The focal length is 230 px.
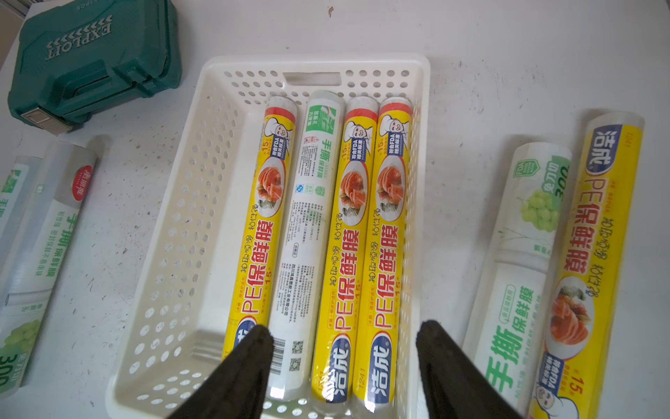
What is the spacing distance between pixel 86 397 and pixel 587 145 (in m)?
0.636

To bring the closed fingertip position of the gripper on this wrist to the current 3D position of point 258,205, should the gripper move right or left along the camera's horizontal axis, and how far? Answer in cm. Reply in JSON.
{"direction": "left", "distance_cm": 9.0}

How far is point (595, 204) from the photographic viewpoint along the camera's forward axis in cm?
22.5

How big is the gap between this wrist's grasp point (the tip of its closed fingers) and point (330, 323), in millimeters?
145

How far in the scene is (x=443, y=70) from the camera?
0.324 m

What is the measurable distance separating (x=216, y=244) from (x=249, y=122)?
0.168 m

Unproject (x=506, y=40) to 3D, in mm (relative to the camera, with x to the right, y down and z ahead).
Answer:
(234, -215, 325)

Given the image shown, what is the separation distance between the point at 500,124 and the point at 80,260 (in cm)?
59.2

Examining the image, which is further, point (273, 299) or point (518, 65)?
point (518, 65)

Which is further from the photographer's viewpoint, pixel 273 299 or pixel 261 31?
pixel 261 31

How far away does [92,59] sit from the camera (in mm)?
349

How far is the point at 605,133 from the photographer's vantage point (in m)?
0.241

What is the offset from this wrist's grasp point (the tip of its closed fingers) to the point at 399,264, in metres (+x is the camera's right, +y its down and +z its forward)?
(0.062, 0.003, 0.139)

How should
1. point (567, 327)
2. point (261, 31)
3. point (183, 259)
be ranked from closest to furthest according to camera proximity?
point (567, 327) → point (183, 259) → point (261, 31)

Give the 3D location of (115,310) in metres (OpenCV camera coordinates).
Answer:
(-0.291, 0.127, 0.307)

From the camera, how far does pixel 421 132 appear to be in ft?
0.710

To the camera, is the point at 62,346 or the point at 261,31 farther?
the point at 261,31

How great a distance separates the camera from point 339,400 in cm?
21.4

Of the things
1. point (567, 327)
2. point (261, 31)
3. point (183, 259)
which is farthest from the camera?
point (261, 31)

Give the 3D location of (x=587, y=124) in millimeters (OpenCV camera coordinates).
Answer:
(282, -86, 263)

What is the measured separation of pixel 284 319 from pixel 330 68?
0.813 ft

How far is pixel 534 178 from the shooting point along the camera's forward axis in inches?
8.93

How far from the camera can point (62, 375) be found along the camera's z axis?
0.294m

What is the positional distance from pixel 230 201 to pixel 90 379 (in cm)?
26.0

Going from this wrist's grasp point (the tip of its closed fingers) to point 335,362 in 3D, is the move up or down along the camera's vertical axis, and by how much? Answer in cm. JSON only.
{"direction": "down", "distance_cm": 8.6}

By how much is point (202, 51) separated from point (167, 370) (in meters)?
0.442

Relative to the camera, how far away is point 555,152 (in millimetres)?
227
